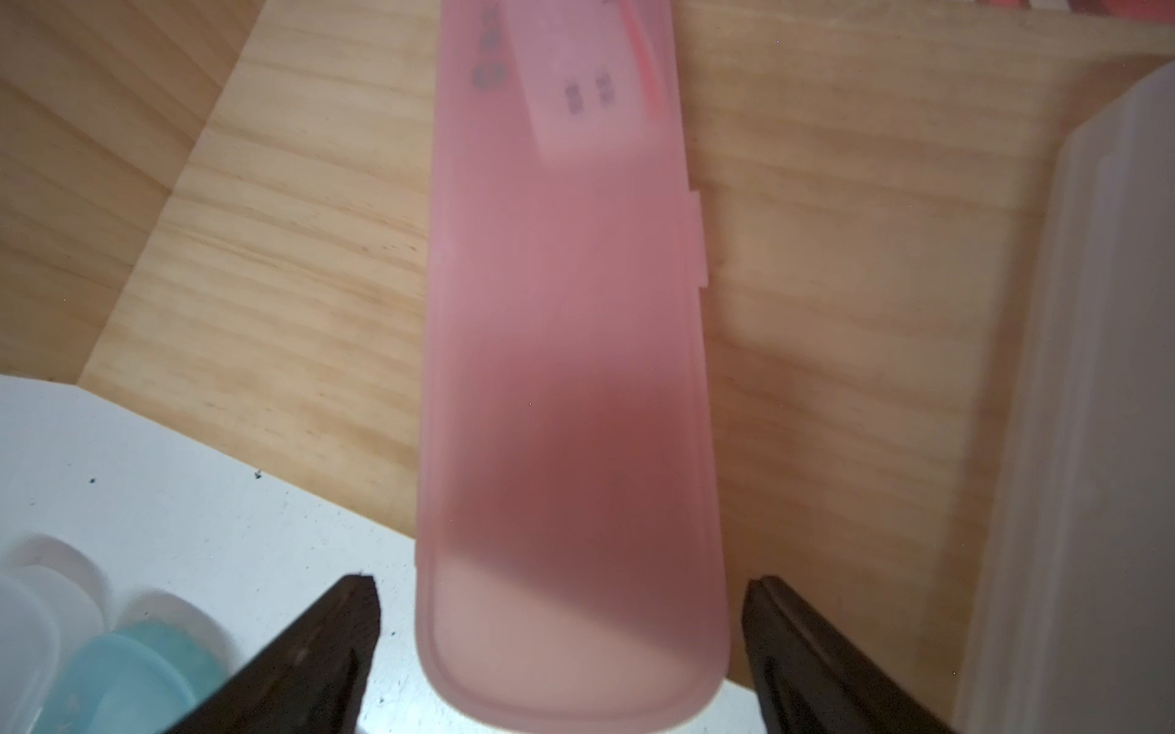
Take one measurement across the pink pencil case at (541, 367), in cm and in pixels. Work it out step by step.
Physical size ≈ 8.0 cm
Edge pixels: (424, 367), (705, 367)
Size in the image = 705 - 424 = 281 px
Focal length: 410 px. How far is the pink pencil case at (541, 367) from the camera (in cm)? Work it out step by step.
Depth = focal length × physical size / size in the image = 410 × 8.0 / 281 = 11.7 cm
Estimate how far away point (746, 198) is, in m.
0.126
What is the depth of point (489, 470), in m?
0.107
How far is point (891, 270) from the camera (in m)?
0.115
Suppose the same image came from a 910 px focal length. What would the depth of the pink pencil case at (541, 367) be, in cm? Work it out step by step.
Depth = focal length × physical size / size in the image = 910 × 8.0 / 281 = 25.9 cm
